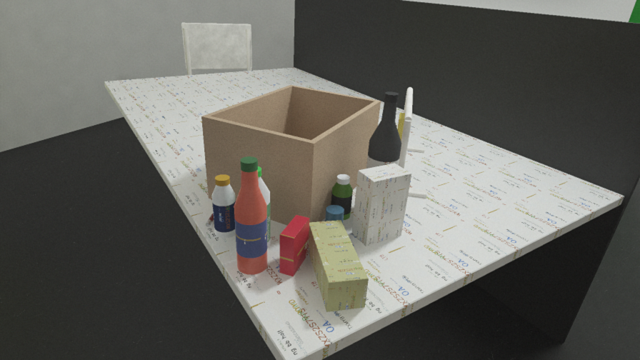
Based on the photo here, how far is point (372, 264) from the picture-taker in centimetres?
82.1

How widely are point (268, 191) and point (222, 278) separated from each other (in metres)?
0.972

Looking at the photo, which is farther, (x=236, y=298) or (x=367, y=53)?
(x=367, y=53)

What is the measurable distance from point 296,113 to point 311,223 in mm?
539

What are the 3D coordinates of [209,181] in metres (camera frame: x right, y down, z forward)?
(-0.278, 0.004, 1.003)

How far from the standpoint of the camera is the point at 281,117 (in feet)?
4.020

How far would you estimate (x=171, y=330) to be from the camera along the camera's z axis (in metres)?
1.396

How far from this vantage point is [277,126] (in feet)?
3.988

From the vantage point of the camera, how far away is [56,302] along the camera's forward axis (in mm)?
1485

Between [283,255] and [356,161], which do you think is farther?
[356,161]

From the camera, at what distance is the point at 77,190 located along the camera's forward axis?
88.02 inches

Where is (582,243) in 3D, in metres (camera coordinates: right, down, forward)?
(0.851, 0.205, 1.290)

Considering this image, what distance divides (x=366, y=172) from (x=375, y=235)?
144 millimetres

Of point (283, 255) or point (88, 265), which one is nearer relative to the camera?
point (283, 255)

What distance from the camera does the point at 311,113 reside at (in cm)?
124.0

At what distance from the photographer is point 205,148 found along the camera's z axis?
965 millimetres

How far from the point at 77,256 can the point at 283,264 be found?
1383 mm
